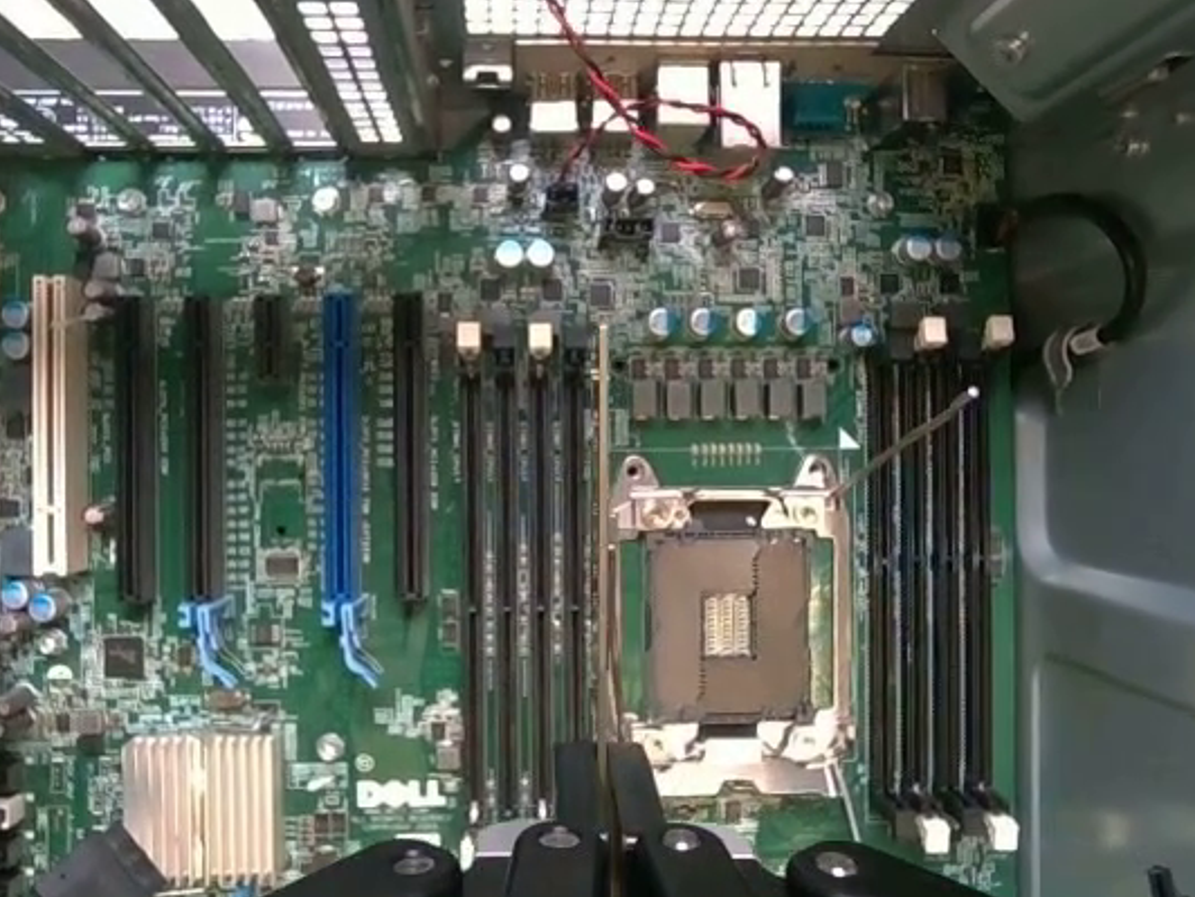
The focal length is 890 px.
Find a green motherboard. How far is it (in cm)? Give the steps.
Location: (369, 450)
Edge pixels: (2, 563), (1012, 509)
Size in pixels = sqrt((1012 - 2)**2 + (563 - 509)**2) = 1011 px
Real size ~ 30.9 cm
Distance = focal length * real size / size in pixels = 890 * 30.9 / 1011 = 27.2 cm
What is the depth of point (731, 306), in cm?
27.4
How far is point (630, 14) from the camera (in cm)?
22.3
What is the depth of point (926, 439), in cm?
27.2
